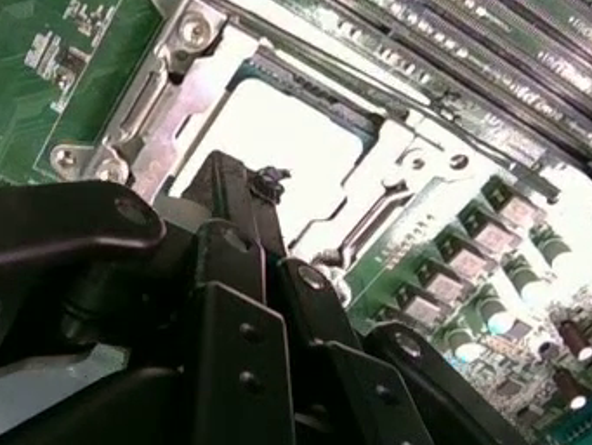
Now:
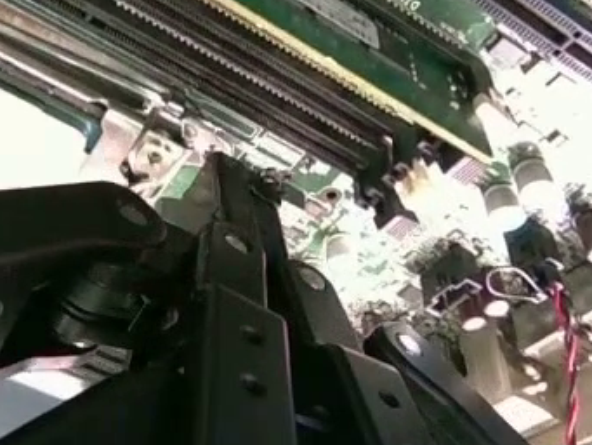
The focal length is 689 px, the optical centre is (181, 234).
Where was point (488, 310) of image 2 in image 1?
out of view
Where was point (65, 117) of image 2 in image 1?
[348, 127]
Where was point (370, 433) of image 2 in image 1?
on the gripper
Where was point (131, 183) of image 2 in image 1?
[388, 192]
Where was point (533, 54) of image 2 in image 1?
out of view
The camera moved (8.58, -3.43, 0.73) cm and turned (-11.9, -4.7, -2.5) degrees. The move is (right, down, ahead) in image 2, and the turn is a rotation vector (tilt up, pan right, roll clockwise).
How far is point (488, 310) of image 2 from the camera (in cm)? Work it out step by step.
In image 1: out of view, so can't triangulate
Estimated depth: about 17.8 cm
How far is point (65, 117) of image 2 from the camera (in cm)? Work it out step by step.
In image 1: (348, 127)
Lens distortion: small
With the camera's turn undone = (348, 127) rotated by (11.9, 4.7, 2.5) degrees = (429, -22)
Parallax in x = 429 - 65 = 364 px
Pixels from centre = 429 - 181 = 248 px
Depth = (focal length * move right - pixels from centre * move ahead) / parallax = (689 * 8.58 - 248 * 0.73) / 364 = (5911.62 - 181.04) / 364 = 5730.58 / 364 = 15.7 cm
